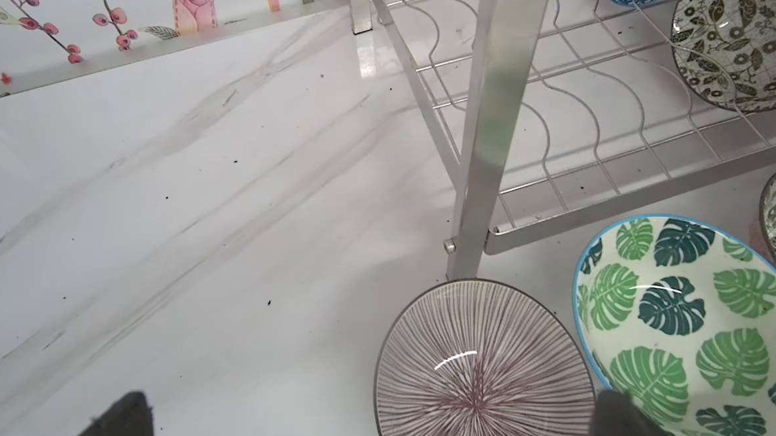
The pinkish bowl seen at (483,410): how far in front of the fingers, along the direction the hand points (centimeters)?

approx. 11.6 centimeters

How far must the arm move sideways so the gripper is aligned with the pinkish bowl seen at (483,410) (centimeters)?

right 6.9 centimeters

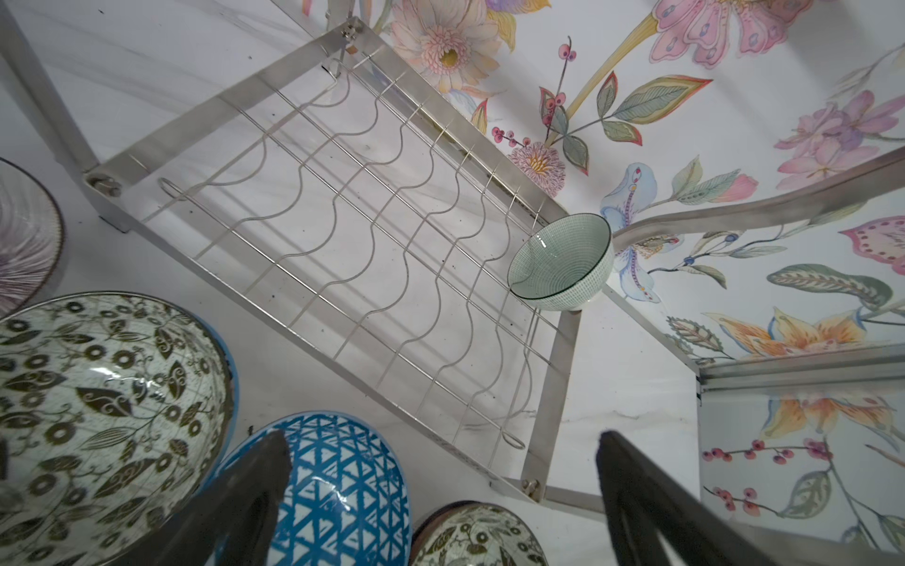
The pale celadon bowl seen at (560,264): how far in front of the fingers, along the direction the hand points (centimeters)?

approx. 24.8 centimeters

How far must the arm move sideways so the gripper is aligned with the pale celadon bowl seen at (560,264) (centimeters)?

right 13.6 centimeters

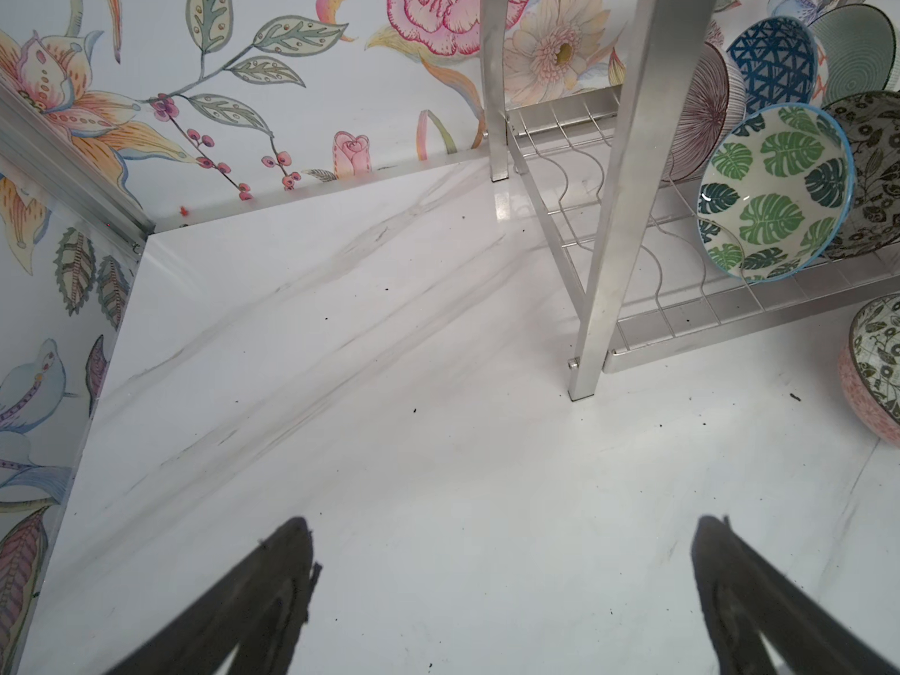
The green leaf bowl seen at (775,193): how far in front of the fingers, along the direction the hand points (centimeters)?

approx. 27.9 centimeters

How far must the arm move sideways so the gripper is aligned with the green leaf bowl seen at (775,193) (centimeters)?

right 23.9 centimeters

